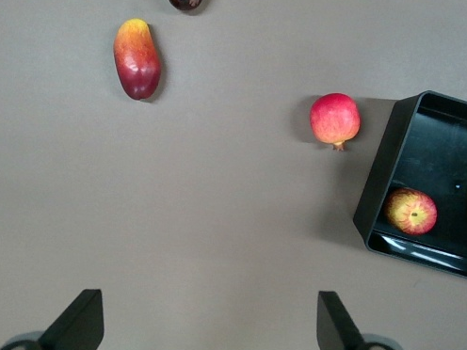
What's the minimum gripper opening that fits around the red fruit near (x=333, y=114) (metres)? 0.077
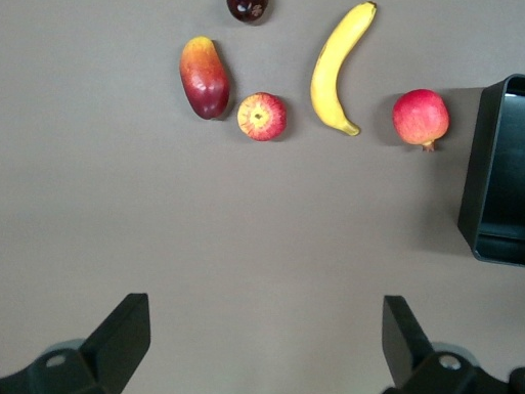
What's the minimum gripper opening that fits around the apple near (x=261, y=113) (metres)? 0.069
